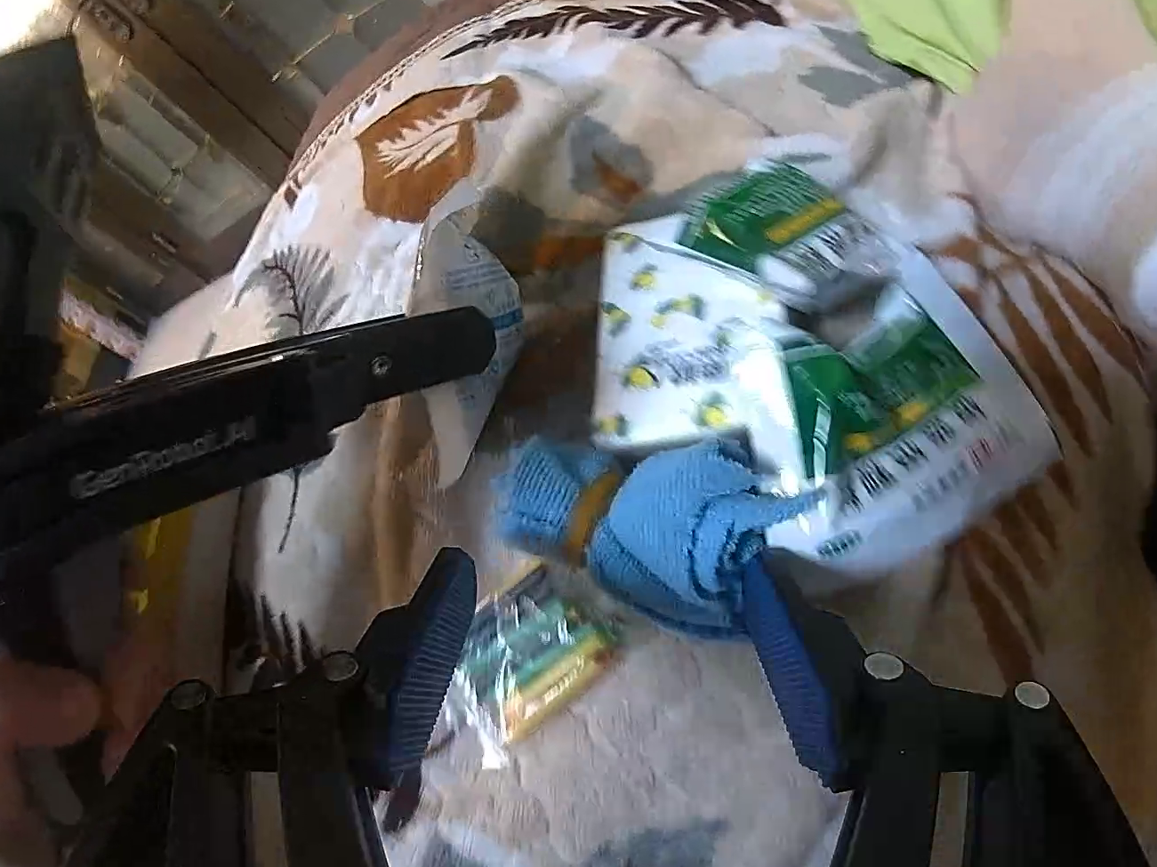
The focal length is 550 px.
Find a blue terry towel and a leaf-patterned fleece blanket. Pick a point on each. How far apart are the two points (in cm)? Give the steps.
Blue terry towel: pixel (679, 529), depth ≈ 11.2 cm
Leaf-patterned fleece blanket: pixel (660, 822), depth ≈ 11.3 cm
Gap in the image plane ≈ 8.2 cm
Depth gap = 11.3 - 11.2 = 0.1 cm
Distance = sqrt(gap in the image plane^2 + depth gap^2) = sqrt(8.2^2 + 0.1^2) = 8.2 cm
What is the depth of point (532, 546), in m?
0.13
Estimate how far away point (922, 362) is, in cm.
11.5
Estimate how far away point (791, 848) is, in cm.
9.8
